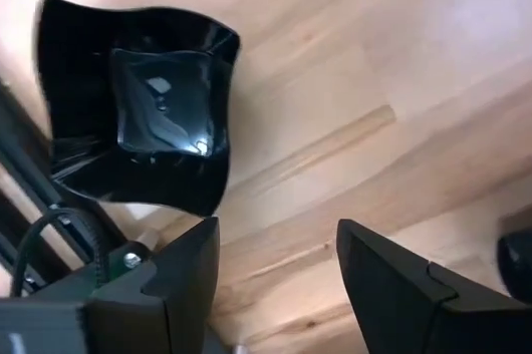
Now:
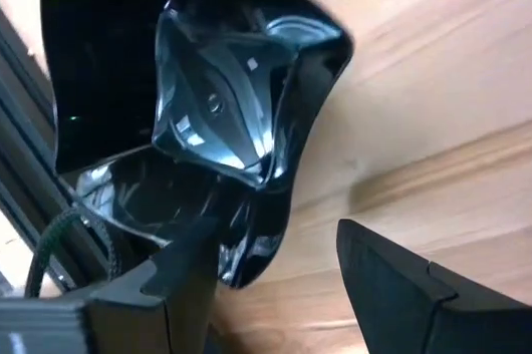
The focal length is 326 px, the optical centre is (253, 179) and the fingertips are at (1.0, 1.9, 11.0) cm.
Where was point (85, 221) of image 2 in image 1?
[64, 219]
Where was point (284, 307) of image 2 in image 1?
[230, 265]
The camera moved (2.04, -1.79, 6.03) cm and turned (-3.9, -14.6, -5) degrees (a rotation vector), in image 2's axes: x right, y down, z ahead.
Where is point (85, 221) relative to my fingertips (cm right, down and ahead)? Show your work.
In image 1: (64, 219)
Lens distortion: small
With the camera's turn undone = (64, 219) rotated by (3.9, 14.6, 5) degrees = (162, 182)
Disparity in x = 162 - 85 = 77 px
Pixels from centre = 162 - 253 = -91 px
Depth = (focal length * move right - pixels from centre * move ahead) / disparity = (326 * 2.04 - (-91) * 6.03) / 77 = (665.04 - (-548.73)) / 77 = 1213.77 / 77 = 15.8 cm
Right of the camera = (x - centre x) * depth / focal length = (85 - 253) * 15.8 / 326 = -8.1 cm
Down from the camera = (y - centre y) * depth / focal length = (221 - 179) * 15.8 / 326 = 2.0 cm
Offset = (right, down, depth) - fingertips = (-8.1, 2.0, 15.8) - (1.0, 1.9, 11.0) = (-9.1, 0.1, 4.8) cm
Between the fingers? no
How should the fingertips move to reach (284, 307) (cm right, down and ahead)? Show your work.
In image 1: (230, 265)
Lens distortion: small
With the camera's turn undone = (230, 265) rotated by (3.9, 14.6, 5) degrees = (307, 244)
Disparity in y = 244 - 307 = -63 px
Pixels from centre = 244 - 179 = 65 px
Depth = (focal length * move down - pixels from centre * move ahead) / disparity = (326 * (-1.79) - 65 * 6.03) / (-63) = (-583.54 - 391.95) / (-63) = -975.49 / (-63) = 15.5 cm
Right of the camera = (x - centre x) * depth / focal length = (284 - 253) * 15.5 / 326 = 1.5 cm
Down from the camera = (y - centre y) * depth / focal length = (307 - 179) * 15.5 / 326 = 6.1 cm
Offset = (right, down, depth) - fingertips = (1.5, 6.1, 15.5) - (1.0, 1.9, 11.0) = (0.5, 4.2, 4.5) cm
Between the fingers? no
